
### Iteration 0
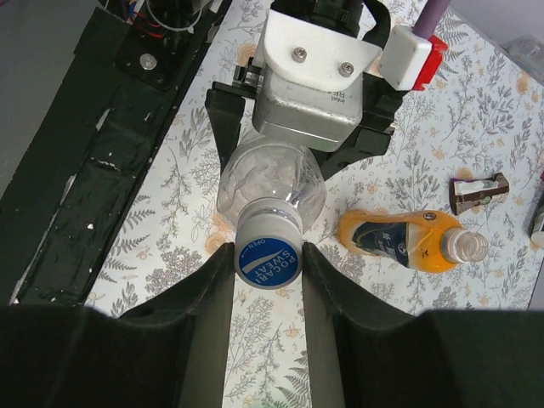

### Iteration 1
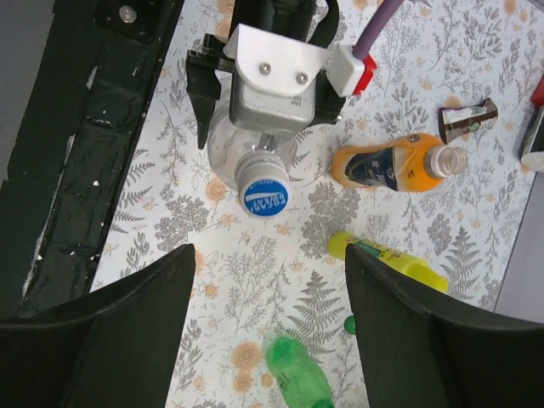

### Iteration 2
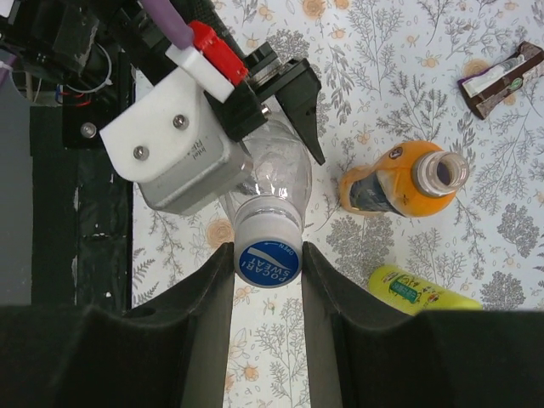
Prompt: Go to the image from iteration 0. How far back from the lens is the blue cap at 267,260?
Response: It's roughly 13.1 cm from the lens.

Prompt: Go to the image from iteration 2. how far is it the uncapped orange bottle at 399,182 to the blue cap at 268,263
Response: Straight line: 17.0 cm.


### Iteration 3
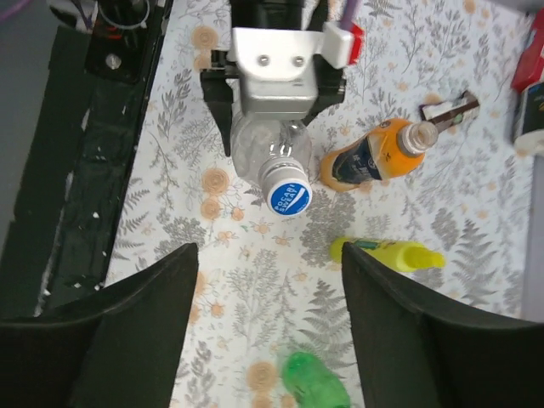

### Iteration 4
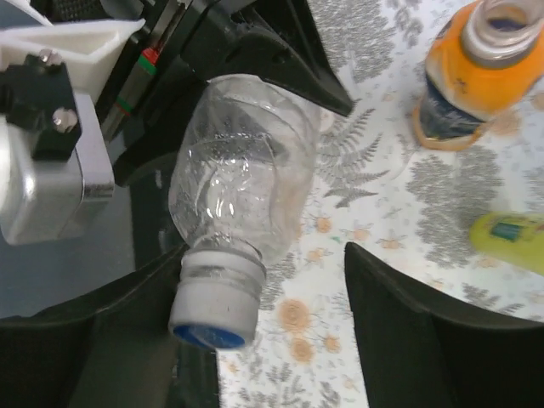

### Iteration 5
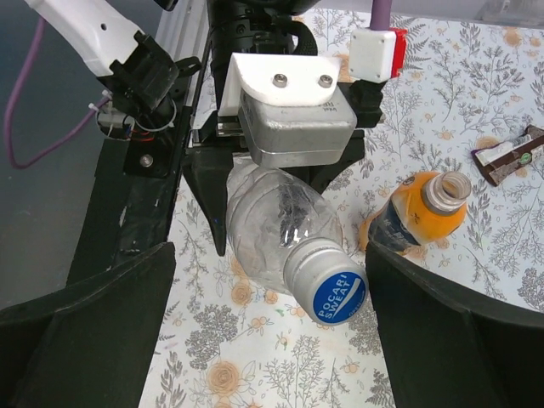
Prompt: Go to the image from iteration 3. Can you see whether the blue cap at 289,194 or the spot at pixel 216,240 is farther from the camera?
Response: The spot at pixel 216,240, it's more distant.

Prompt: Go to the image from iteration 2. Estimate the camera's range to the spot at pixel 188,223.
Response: 43.0 cm, roughly.

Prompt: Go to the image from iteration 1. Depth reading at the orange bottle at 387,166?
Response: About 38.5 cm from the camera.

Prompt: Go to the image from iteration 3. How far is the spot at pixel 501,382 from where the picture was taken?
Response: It's about 5.0 cm away.

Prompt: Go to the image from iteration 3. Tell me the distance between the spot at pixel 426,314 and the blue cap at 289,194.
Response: roughly 14.1 cm

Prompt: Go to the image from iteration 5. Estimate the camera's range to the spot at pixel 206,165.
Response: That's 17.7 cm.

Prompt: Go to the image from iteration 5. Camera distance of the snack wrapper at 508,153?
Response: It's about 48.2 cm away.

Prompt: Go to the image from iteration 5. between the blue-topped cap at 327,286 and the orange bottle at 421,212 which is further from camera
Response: That would be the orange bottle.

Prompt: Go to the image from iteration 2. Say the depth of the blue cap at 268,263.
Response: 13.4 cm from the camera.

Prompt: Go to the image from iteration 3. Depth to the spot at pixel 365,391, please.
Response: Approximately 11.0 cm.

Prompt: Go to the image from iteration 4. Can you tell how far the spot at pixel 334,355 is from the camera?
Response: Close to 38.8 cm.

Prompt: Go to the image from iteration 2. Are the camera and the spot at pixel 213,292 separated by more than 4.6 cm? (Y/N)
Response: Y

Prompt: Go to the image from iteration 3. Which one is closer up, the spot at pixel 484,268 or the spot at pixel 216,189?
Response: The spot at pixel 216,189 is closer.

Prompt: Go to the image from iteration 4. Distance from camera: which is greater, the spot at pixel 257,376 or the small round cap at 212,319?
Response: That's the spot at pixel 257,376.

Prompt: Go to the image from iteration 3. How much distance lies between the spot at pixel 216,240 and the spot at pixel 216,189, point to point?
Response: 7.3 cm or so.

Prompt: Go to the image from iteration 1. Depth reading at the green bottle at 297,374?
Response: Its depth is about 42.3 cm.

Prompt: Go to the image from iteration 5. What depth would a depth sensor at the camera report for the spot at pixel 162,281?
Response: About 13.3 cm from the camera.

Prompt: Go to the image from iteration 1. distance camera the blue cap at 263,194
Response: Depth: 18.3 cm.

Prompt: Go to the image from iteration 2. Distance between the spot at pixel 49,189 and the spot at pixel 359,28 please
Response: It's about 45.9 cm.

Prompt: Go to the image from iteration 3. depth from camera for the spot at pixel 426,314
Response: That's 7.2 cm.

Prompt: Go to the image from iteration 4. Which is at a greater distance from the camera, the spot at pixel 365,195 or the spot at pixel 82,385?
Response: The spot at pixel 365,195 is further.

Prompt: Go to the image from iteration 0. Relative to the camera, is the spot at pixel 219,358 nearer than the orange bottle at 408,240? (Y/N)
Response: Y

